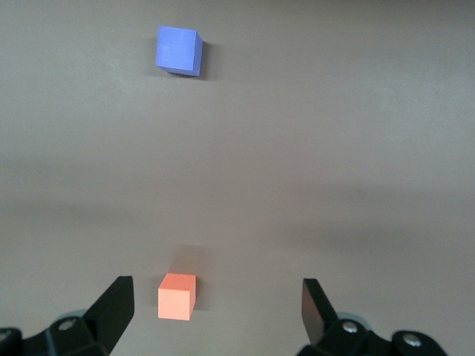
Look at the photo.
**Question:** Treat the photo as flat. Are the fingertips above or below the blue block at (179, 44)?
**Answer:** Below.

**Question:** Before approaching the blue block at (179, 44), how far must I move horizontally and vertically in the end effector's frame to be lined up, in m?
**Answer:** 0.079 m left, then 0.232 m up.

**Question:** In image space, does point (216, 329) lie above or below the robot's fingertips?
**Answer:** Below.

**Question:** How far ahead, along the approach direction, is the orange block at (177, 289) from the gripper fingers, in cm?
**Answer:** 35.6 cm.

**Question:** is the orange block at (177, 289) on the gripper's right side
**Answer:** No.

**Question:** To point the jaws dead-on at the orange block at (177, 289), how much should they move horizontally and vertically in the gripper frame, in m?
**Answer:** 0.103 m left, then 0.190 m down.

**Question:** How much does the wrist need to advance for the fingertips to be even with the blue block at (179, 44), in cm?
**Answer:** 30.4 cm.

